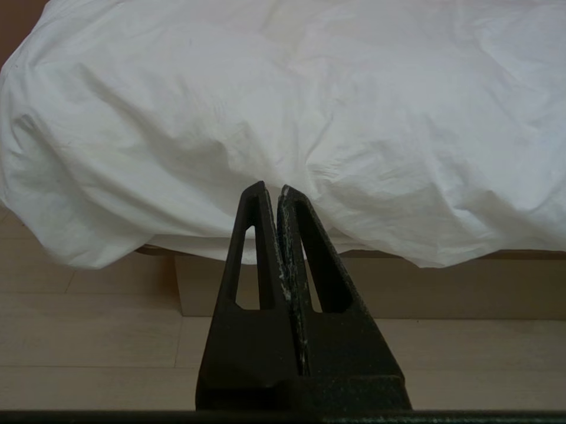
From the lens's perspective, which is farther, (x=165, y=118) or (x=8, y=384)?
(x=8, y=384)

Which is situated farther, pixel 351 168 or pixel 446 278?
pixel 446 278

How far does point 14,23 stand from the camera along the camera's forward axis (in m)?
1.593

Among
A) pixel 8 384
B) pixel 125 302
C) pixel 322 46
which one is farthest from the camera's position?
pixel 125 302

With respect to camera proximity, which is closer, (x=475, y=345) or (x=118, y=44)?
(x=118, y=44)

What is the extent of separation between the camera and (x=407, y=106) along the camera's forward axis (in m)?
0.501

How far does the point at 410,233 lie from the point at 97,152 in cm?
43.9

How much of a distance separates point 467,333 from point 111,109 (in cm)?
91.6

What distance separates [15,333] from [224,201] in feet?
2.228

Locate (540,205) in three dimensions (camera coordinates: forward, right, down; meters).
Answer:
(0.519, 0.330, -0.009)

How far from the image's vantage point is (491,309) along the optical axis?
955mm

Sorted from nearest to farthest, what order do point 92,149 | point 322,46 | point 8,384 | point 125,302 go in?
point 92,149 < point 322,46 < point 8,384 < point 125,302

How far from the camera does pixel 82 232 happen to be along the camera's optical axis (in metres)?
0.556

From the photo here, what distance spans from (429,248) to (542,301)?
0.563m

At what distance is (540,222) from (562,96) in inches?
7.01

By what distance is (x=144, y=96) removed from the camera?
477mm

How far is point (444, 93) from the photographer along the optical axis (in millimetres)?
515

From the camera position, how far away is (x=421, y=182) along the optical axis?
50.1cm

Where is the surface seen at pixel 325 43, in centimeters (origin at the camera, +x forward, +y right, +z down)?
(57.9, 6.3, -25.4)

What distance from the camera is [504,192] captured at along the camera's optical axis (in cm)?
50.8

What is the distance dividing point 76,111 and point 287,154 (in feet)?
0.904

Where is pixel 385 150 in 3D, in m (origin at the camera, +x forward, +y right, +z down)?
(0.496, 0.128, -0.078)

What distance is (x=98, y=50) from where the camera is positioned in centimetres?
49.3
